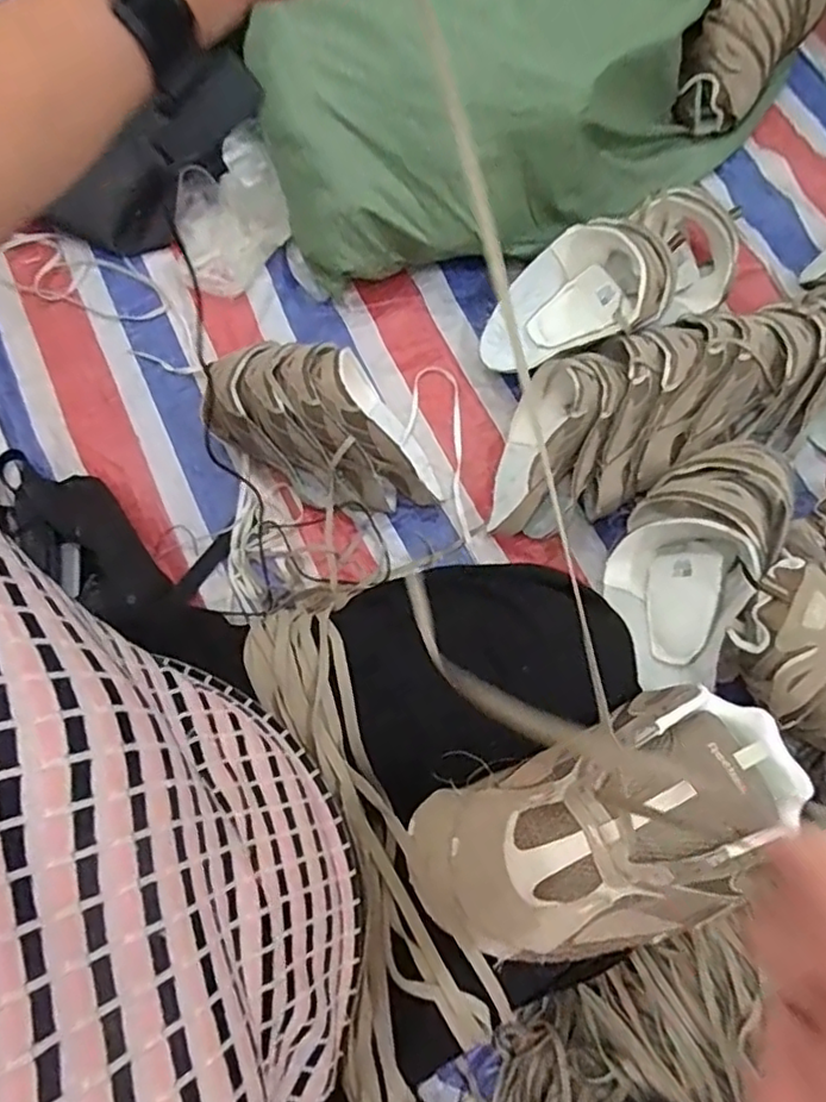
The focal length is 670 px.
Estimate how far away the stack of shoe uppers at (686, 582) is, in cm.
75.9
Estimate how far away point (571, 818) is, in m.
0.387
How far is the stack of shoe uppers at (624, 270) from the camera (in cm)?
90.1
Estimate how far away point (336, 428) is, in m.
0.803
